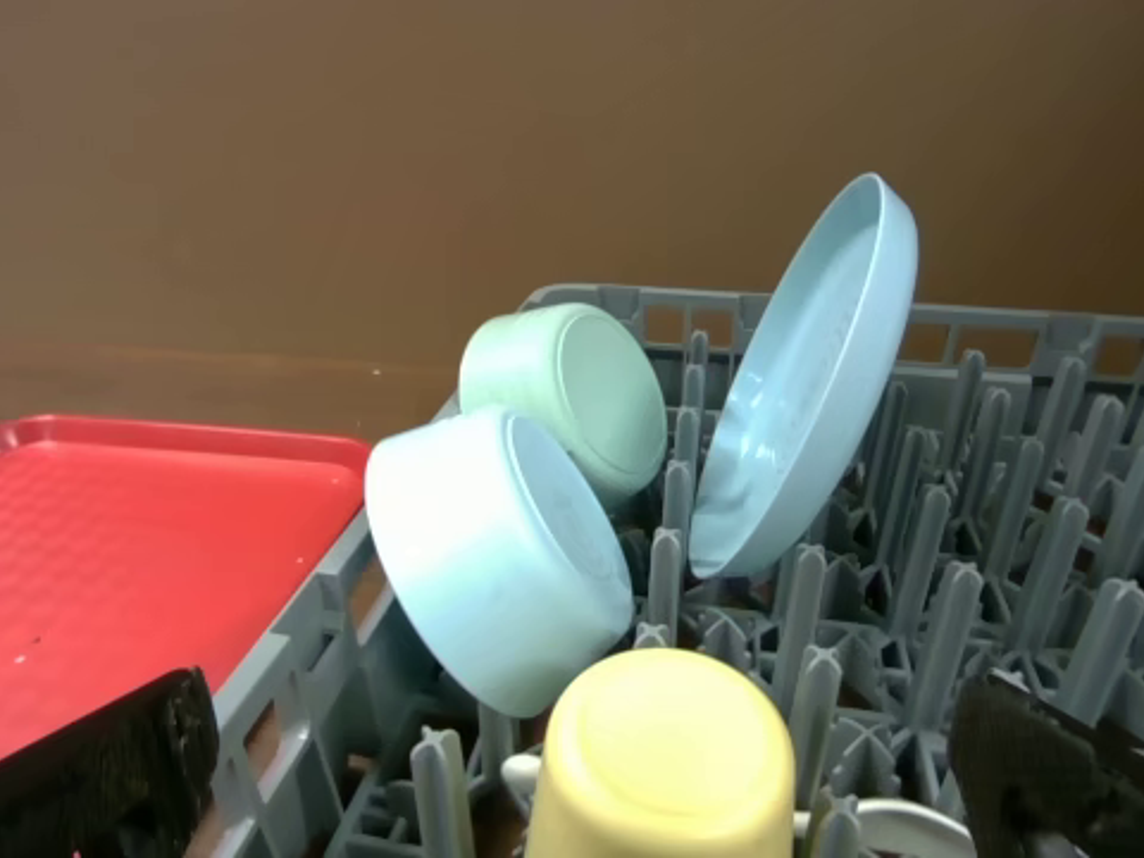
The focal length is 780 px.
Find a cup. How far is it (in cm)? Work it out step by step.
Location: (666, 751)
Edge pixels: (542, 753), (792, 753)
Size in the image = 792 - 542 = 250 px
Actual size ≈ 5.7 cm
Depth = focal length × actual size / size in the image = 780 × 5.7 / 250 = 17.8 cm
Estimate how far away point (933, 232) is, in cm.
56.0
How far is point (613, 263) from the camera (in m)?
0.603
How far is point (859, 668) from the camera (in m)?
0.331
